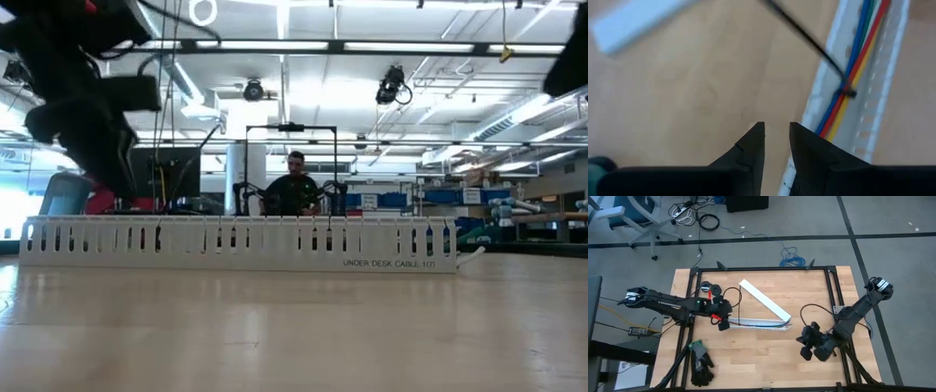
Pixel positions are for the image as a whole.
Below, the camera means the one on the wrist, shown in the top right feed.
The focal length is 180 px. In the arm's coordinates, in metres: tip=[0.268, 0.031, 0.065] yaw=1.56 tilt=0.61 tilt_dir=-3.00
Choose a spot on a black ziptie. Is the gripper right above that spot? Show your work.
Black ziptie: pixel (848, 91)
Spot straight below the gripper: (781, 135)
Offset right in the picture ≈ 0.067 m
Offset up in the picture ≈ 0.041 m
Picture right, in the arm's axes = (cos(yaw), sin(yaw)) = (cos(1.56), sin(1.56)) = (0.011, 1.000)
Picture up, in the arm's axes = (-sin(yaw), cos(yaw)) = (-1.000, 0.011)
Move = offset right × picture right + offset up × picture up = 0.067 × (0.011, 1.000) + 0.041 × (-1.000, 0.011) = (-0.040, 0.067) m
Target = tip + move = (0.268, 0.031) + (-0.040, 0.067) = (0.228, 0.098) m
Length of the move = √((-0.040)² + 0.067²) = 0.078 m
Lined up (within 0.02 m)? 0.078 ≥ 0.02, so no
